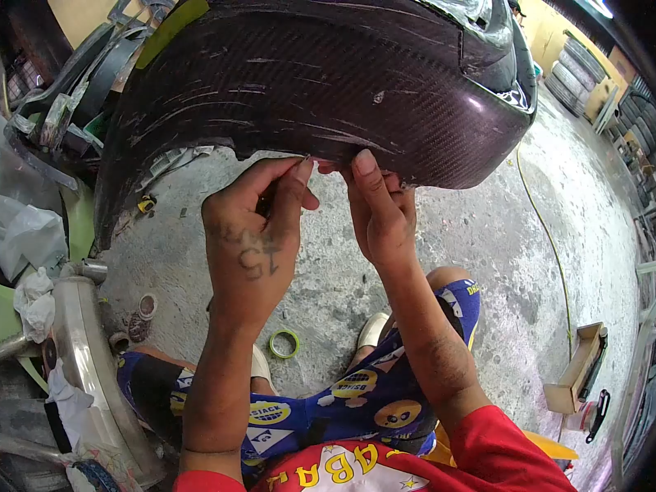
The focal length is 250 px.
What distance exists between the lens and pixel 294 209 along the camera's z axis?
178 mm

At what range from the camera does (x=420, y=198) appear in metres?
0.977

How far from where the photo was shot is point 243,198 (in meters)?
0.152

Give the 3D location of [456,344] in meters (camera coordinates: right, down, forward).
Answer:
(0.165, 0.122, 0.271)

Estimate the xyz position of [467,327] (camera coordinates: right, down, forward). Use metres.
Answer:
(0.217, 0.123, 0.331)

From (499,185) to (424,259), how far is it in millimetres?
670

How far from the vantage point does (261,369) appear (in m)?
0.679

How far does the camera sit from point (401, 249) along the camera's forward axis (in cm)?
22.4

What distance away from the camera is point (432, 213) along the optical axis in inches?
37.71

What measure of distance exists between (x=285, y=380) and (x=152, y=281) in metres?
0.655

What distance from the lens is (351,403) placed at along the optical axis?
35.5 centimetres

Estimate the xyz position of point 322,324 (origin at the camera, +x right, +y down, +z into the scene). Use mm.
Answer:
(-16, 253, 789)

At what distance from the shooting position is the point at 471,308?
0.335 metres

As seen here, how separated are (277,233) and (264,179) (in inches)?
1.58

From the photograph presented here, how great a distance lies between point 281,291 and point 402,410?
331 millimetres

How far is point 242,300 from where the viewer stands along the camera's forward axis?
16.0 centimetres
